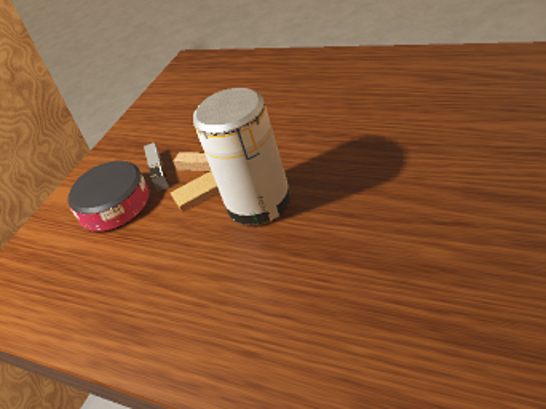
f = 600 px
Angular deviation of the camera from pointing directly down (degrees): 49
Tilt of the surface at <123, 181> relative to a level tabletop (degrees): 1
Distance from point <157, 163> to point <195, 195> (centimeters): 7.5
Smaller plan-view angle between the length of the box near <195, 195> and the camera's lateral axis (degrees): 29
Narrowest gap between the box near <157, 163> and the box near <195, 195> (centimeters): 2.1
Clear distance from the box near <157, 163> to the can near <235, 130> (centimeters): 8.4
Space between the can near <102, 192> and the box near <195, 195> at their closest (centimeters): 2.8
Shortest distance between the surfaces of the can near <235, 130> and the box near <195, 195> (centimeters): 1.7
